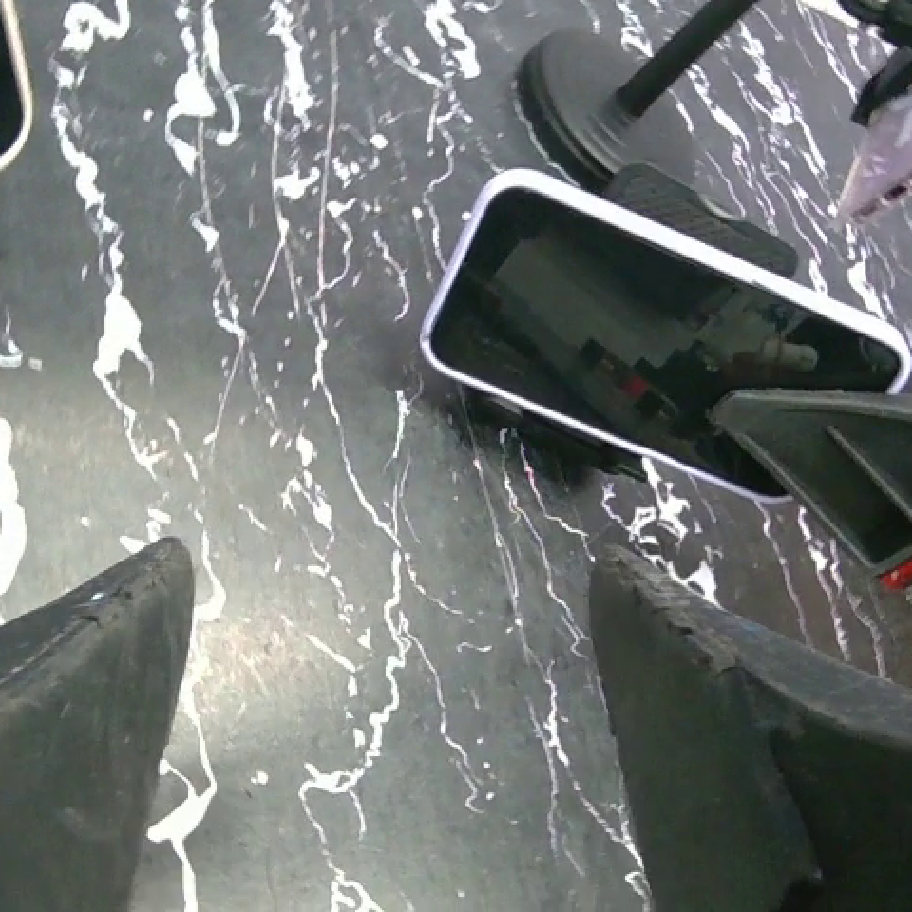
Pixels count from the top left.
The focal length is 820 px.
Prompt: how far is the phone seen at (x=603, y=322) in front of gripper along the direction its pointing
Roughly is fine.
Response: 0.13 m

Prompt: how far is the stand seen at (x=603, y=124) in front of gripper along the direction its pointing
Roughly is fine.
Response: 0.31 m

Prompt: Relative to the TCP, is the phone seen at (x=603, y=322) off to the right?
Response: yes

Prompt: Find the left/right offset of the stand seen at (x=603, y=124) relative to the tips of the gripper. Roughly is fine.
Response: right: 0.10 m

